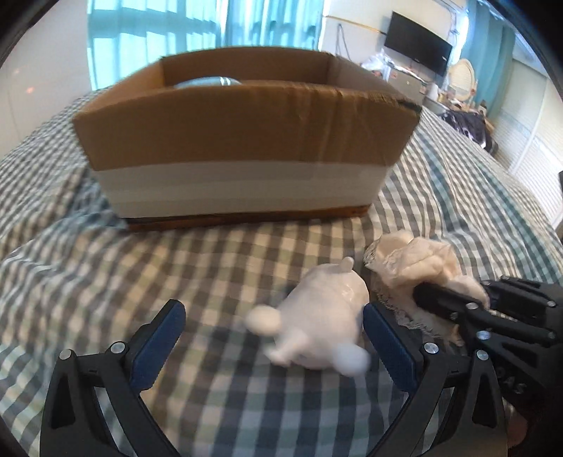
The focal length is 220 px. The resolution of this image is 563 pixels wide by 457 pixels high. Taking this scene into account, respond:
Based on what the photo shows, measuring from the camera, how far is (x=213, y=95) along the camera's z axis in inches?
3.10

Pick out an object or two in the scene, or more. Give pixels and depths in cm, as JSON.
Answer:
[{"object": "cardboard box", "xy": [245, 141], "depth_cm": 10.2}, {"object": "white plush toy", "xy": [317, 326], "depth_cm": 9.3}]

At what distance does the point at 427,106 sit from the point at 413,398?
7.893ft

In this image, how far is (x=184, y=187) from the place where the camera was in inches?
4.85

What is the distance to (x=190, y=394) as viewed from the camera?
86 millimetres

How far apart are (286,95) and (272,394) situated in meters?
0.145

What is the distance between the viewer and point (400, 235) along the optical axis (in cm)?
13.3

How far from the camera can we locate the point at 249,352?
10.9 centimetres

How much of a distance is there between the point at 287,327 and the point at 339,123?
0.348 ft

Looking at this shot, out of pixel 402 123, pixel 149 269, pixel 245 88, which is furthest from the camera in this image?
pixel 149 269

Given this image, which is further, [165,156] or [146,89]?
[146,89]

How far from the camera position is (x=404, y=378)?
0.058m

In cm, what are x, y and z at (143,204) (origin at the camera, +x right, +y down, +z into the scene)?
(-9.0, -2.5, 13.0)

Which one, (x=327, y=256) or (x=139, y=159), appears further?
(x=327, y=256)

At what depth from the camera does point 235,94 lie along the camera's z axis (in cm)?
8.0

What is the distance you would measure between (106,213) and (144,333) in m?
0.134

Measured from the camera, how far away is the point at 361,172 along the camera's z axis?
0.132 m

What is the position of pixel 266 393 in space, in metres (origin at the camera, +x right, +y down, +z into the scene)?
(-0.003, 0.077, 0.090)
